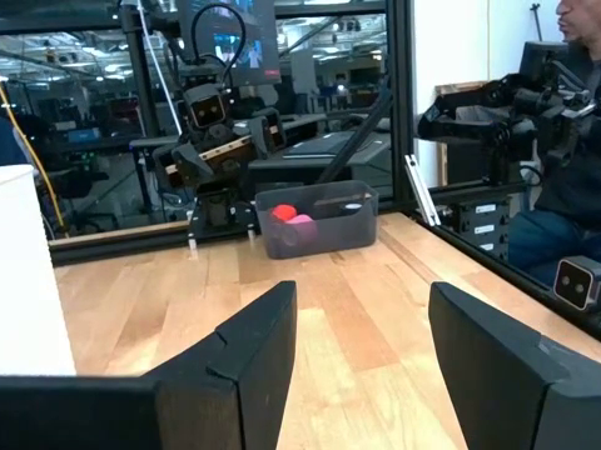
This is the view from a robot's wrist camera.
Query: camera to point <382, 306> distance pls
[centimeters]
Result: about 45.7 cm
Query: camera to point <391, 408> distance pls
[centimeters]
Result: about 31.5 cm
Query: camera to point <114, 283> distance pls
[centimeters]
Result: about 59.9 cm
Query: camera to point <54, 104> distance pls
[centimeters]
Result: about 269.2 cm
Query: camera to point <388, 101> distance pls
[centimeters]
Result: about 74.3 cm
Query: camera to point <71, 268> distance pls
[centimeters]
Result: about 68.5 cm
